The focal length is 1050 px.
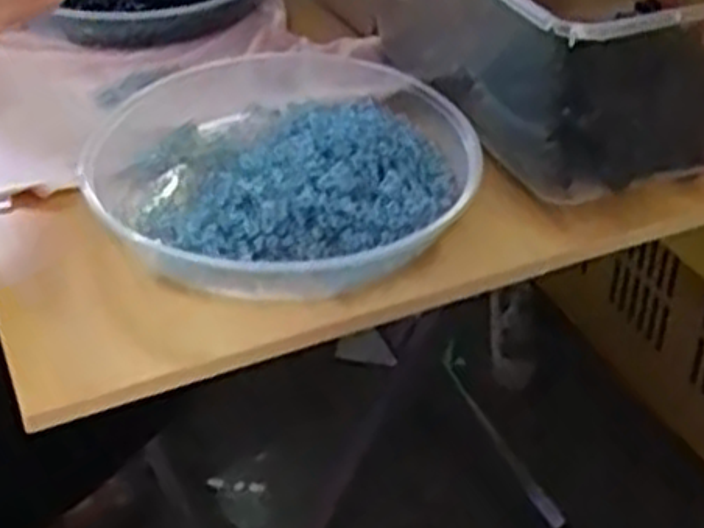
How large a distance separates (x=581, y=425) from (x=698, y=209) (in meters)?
0.670

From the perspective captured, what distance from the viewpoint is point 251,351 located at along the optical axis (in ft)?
2.028

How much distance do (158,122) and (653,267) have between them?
69.4cm

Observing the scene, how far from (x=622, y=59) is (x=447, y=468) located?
0.766m

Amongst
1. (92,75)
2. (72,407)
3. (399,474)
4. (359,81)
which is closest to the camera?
(72,407)

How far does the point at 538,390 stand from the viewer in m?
1.419

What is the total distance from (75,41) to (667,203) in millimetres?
657

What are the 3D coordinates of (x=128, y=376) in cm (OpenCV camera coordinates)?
(-12.2, 6.1, 59.3)

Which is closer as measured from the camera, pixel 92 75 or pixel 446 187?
pixel 446 187

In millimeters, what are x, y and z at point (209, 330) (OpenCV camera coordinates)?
(-83, 39, 626)

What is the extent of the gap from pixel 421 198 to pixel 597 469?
68.6 cm

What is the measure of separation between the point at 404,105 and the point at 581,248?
187 millimetres

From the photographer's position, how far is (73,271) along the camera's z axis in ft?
2.346

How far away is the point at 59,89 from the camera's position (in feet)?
3.197

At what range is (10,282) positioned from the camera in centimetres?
76.0

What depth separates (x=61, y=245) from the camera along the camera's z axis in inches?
28.69

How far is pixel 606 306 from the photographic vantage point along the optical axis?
139.3 centimetres

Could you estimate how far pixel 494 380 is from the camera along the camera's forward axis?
1493 mm

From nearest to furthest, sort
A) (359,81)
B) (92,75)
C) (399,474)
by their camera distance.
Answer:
(359,81), (92,75), (399,474)

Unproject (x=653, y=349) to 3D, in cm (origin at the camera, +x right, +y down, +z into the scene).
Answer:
(38.6, 11.0, 133.2)

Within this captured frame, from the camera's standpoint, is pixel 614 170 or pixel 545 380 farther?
pixel 545 380

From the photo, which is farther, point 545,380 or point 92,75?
point 545,380

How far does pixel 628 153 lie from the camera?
2.379 ft
